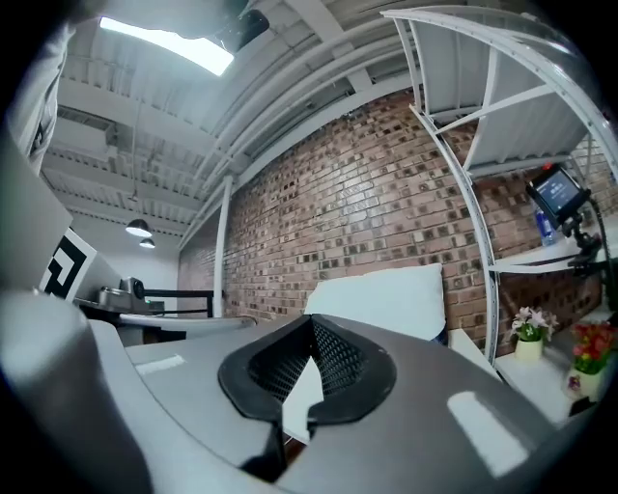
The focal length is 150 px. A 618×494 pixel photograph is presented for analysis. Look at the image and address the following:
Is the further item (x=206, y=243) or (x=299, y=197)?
(x=206, y=243)

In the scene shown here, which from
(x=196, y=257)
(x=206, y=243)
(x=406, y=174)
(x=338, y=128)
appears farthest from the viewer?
(x=196, y=257)

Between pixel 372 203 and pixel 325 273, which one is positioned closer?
pixel 372 203

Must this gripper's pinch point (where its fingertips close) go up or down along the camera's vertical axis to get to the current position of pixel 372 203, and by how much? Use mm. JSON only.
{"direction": "up", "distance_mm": 276}

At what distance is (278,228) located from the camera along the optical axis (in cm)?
120.8

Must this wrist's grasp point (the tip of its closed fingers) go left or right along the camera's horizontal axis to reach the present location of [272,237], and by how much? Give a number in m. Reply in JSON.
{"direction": "left", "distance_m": 0.329}

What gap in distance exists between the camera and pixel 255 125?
120.9 cm

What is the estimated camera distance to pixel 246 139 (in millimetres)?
1378

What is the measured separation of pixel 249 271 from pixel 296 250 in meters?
0.638

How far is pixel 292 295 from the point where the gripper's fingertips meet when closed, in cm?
95.1

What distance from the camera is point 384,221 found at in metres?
0.717

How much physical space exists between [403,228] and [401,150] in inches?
19.04

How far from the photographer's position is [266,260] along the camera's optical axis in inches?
48.15

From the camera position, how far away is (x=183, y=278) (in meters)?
3.425

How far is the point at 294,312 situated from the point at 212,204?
8.600ft

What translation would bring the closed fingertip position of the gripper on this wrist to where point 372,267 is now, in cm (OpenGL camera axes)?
(31.8, -7.7, -60.8)

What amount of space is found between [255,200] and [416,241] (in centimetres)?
154.5

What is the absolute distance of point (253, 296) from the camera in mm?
1259

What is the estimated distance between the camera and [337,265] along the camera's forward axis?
834 millimetres

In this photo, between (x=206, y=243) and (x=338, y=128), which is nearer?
(x=338, y=128)

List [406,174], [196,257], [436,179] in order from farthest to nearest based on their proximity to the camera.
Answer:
[196,257] → [406,174] → [436,179]

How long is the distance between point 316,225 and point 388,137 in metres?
0.764

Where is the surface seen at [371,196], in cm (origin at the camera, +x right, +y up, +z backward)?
(34.0, 26.5, -78.2)

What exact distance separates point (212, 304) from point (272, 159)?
72.58 inches

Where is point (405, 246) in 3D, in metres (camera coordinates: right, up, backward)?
(0.450, -0.019, -0.637)

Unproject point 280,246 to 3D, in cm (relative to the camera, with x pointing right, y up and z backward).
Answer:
(-25.1, -3.1, -115.3)

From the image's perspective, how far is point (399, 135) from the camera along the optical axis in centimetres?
71.9
